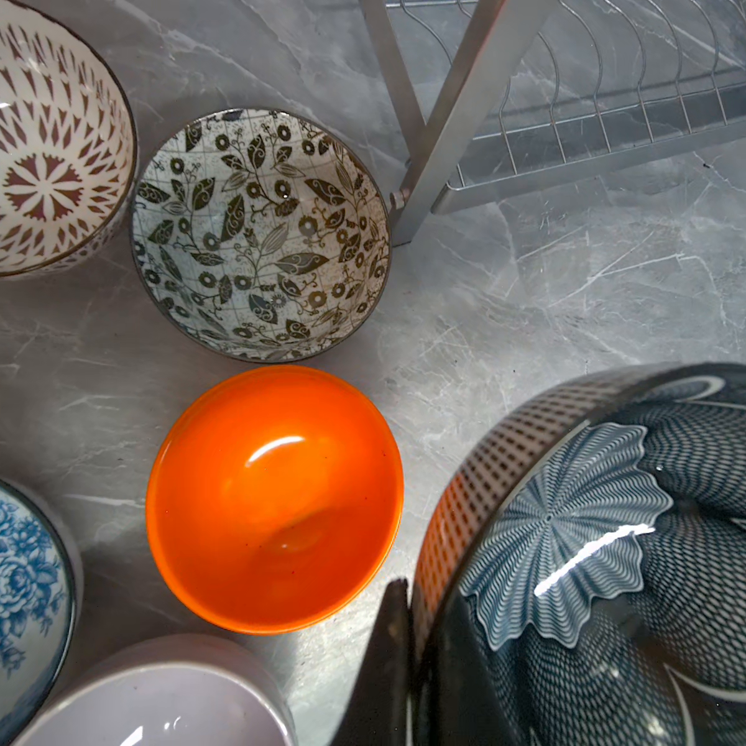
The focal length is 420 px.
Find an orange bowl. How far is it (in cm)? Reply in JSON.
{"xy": [275, 497], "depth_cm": 22.7}
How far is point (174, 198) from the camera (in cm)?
20.4
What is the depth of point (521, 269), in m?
0.30
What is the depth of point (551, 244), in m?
0.31
